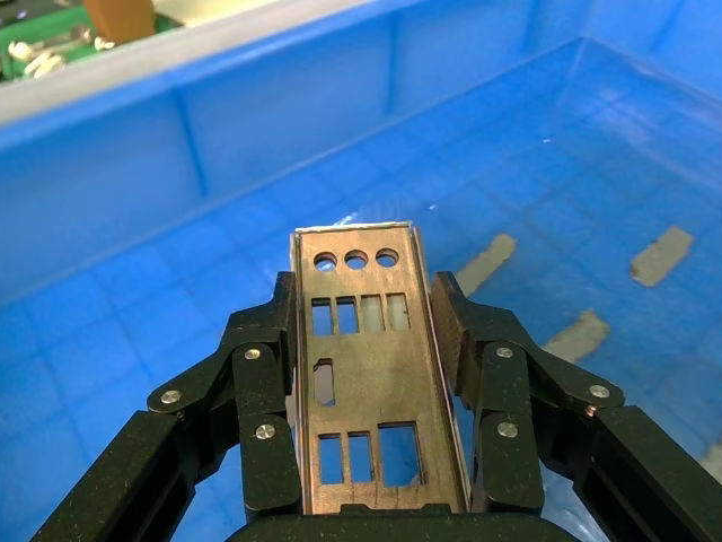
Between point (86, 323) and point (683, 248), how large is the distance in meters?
0.30

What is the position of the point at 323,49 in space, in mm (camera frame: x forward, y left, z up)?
(251, 20, 114)

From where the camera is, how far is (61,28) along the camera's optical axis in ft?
9.94

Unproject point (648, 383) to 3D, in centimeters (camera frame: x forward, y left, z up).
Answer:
(21.2, -12.0, -4.7)

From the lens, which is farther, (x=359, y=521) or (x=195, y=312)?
(x=195, y=312)

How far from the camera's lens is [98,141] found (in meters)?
0.21

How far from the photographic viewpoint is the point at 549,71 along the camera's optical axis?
1.207ft

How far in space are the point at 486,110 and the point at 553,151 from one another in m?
0.06

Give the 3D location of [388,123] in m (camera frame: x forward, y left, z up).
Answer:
(0.317, -0.017, 0.094)

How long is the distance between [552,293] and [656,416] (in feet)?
0.22

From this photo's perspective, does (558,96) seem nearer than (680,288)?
No

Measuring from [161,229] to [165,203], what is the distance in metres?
0.01

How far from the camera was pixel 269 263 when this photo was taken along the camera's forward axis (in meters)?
0.24

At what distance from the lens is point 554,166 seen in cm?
30.0

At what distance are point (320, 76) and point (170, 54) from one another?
0.13 m

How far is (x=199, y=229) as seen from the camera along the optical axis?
0.26m

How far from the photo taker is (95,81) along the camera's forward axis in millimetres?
305

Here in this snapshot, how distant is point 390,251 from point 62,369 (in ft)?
0.49

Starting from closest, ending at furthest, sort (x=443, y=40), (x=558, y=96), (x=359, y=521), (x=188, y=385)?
(x=359, y=521) → (x=188, y=385) → (x=443, y=40) → (x=558, y=96)

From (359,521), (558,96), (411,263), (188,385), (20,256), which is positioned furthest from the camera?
(558,96)

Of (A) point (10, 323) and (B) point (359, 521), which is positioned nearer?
(B) point (359, 521)

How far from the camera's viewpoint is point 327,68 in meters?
0.26

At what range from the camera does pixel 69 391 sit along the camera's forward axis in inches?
7.78
